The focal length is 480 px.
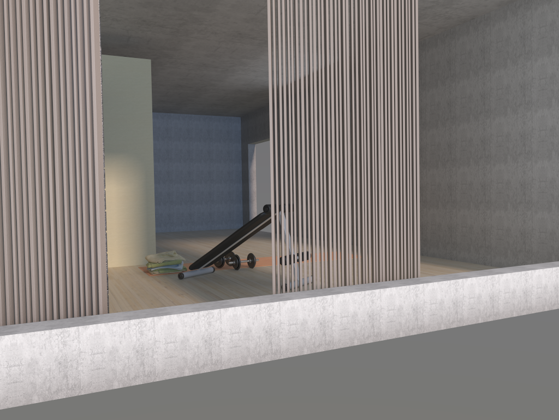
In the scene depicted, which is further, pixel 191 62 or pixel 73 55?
pixel 191 62

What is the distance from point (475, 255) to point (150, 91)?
432 cm

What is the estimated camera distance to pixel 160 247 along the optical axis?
313 inches

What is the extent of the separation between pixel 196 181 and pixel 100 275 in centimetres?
932

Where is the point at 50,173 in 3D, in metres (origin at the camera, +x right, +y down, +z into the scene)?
(-1.08, -0.17, 2.29)

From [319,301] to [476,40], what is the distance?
13.6 ft

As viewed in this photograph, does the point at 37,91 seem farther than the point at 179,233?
No

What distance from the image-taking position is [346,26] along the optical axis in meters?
2.99

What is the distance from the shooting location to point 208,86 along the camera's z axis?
861 cm

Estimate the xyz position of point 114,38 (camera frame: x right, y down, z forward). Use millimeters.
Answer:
(-2013, -2086, 5900)

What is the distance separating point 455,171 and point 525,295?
258 centimetres

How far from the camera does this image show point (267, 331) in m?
2.57

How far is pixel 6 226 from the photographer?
222 centimetres

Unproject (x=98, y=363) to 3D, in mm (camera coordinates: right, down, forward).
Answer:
(-826, 699, 2208)

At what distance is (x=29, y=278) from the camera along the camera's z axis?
2269 millimetres

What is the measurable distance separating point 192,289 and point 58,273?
6.76 ft

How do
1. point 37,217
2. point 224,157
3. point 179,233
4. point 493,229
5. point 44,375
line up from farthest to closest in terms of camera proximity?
point 224,157 → point 179,233 → point 493,229 → point 37,217 → point 44,375

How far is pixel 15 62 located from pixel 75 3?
41cm

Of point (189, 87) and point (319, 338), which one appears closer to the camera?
point (319, 338)

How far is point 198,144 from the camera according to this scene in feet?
38.1

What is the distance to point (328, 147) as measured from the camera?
9.68 ft

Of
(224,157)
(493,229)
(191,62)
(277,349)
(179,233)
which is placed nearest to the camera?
(277,349)

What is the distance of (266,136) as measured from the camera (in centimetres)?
1067
